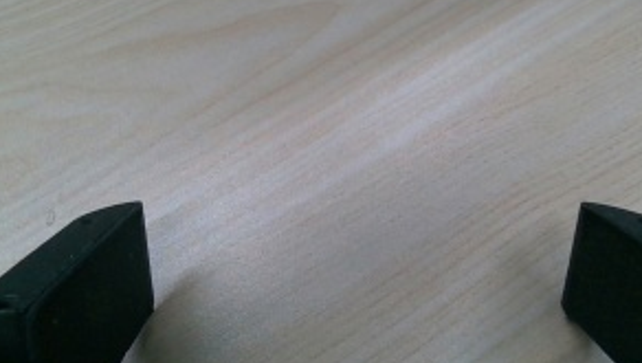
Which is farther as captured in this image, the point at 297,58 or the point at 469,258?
the point at 297,58

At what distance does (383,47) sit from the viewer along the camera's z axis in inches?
6.46

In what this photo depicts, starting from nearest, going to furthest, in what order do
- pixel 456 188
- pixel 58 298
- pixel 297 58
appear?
pixel 58 298
pixel 456 188
pixel 297 58

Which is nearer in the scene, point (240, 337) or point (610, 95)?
point (240, 337)

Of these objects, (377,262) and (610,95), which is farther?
(610,95)

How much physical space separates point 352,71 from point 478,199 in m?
0.059

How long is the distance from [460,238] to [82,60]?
136 mm

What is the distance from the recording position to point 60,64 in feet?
0.532

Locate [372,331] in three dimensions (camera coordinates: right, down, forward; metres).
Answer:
(0.012, 0.036, 0.114)

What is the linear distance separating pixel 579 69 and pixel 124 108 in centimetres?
14.8

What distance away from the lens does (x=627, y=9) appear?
6.82 inches

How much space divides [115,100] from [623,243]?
0.143 m

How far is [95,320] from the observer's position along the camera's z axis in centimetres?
7.6

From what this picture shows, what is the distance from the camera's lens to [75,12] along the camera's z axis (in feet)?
0.578

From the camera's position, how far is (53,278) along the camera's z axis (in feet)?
0.220

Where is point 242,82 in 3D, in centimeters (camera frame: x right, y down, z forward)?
(-2.5, -3.2, 15.7)

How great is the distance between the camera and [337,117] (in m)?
0.148

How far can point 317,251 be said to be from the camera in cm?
12.5

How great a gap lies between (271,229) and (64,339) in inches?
2.62

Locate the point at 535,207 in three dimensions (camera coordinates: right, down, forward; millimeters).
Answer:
(59, 7, 131)

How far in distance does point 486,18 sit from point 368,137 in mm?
68

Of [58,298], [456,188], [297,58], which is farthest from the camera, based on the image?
[297,58]

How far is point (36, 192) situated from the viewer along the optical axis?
136mm
